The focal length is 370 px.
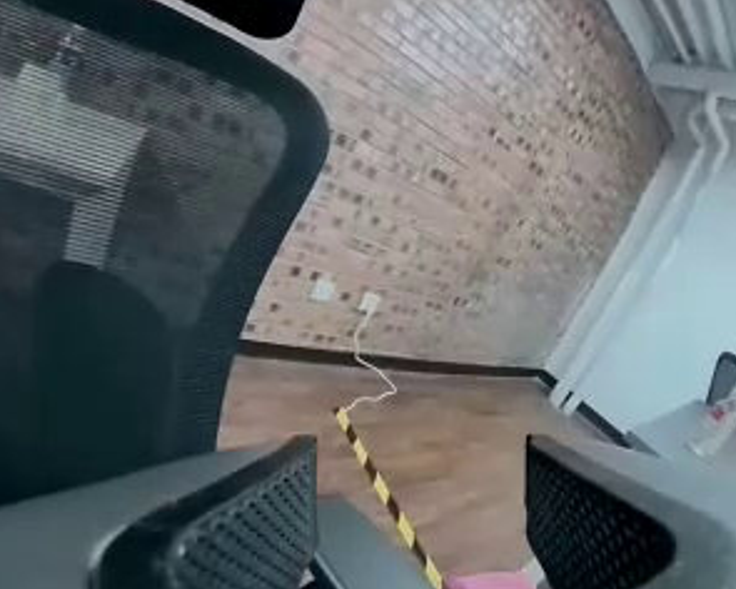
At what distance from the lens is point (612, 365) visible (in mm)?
2361

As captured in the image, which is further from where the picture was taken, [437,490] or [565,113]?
[565,113]

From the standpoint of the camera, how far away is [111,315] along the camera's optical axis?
0.312 metres

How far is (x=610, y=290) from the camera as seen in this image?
2.569 m

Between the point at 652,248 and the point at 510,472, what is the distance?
185.2 centimetres

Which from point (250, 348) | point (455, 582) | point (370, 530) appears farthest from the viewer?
point (250, 348)

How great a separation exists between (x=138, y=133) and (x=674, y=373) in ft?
9.548

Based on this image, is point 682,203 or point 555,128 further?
point 682,203

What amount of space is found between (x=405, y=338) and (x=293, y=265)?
30.33 inches

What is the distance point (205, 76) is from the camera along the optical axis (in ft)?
0.982

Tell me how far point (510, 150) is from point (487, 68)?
430mm

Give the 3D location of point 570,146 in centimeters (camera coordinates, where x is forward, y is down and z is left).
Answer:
(182.0, -82.9, -112.2)

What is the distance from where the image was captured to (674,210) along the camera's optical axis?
6.825 ft

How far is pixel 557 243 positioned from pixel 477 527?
1719 millimetres

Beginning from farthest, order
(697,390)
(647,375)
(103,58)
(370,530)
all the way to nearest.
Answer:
(647,375), (697,390), (370,530), (103,58)

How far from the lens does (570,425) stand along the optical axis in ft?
7.682

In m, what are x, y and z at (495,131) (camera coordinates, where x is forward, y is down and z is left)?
(1.564, -0.752, -0.574)

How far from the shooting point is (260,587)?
7.4 cm

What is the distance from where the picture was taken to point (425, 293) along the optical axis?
1.876 m

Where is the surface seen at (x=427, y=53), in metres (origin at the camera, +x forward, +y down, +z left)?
(1.255, -0.918, -0.209)

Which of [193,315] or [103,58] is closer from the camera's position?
[103,58]

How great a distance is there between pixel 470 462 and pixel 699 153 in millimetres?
2580

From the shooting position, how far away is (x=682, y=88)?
5.511 feet
